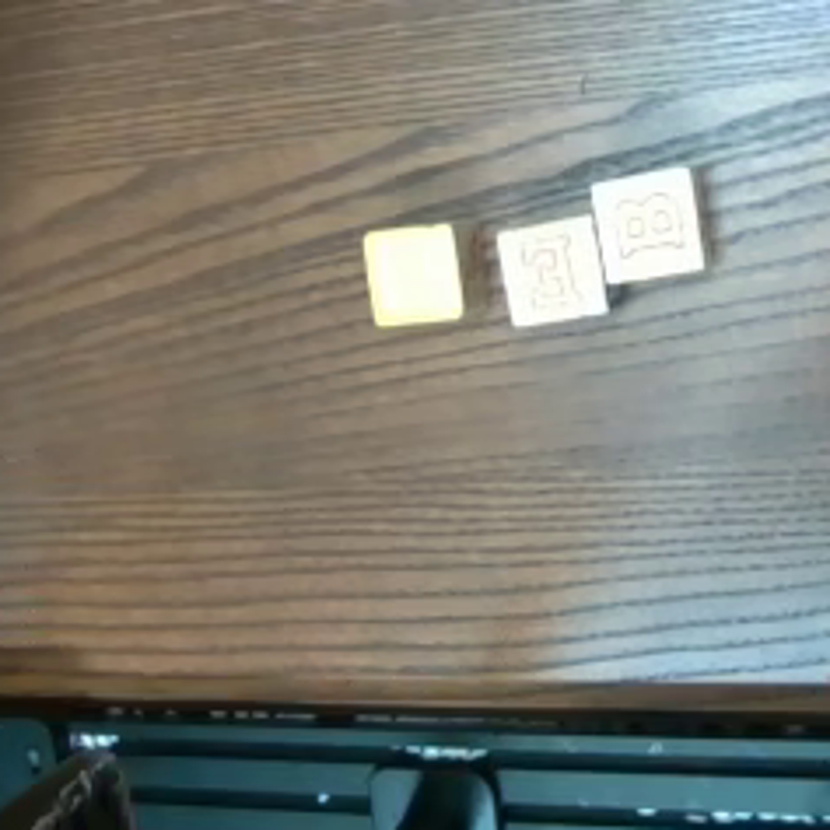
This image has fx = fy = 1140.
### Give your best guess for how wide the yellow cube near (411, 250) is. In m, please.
It's about 0.031 m across.

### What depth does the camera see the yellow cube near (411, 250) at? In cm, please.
Approximately 35.4 cm.

